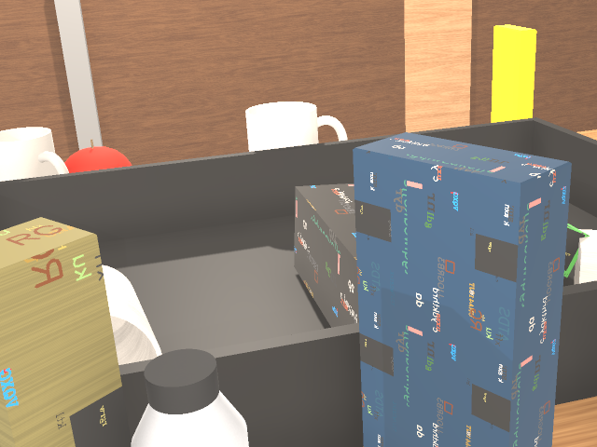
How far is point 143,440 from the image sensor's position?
12.34 inches

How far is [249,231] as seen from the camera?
2.501 ft

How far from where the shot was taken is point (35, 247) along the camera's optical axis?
29.6 centimetres

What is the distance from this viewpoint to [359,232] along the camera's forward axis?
1.195ft

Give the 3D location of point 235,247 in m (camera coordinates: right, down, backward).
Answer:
(-0.060, 0.023, -0.725)

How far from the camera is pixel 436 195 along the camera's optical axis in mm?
321

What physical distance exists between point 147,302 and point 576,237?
346mm

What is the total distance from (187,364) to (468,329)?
12.2cm

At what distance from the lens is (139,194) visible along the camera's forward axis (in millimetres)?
752

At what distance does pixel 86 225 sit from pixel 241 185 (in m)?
0.16

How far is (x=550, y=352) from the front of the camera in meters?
0.34

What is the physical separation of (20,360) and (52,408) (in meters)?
0.03

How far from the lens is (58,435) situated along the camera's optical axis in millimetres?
311

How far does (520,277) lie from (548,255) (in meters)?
0.02

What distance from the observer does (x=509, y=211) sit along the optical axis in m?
0.29

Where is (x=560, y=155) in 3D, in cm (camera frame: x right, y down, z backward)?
(27.6, -7.2, -78.8)

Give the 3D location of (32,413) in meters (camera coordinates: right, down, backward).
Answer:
(-0.105, 0.075, -0.299)

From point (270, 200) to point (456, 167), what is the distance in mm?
484

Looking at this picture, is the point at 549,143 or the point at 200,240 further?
the point at 549,143
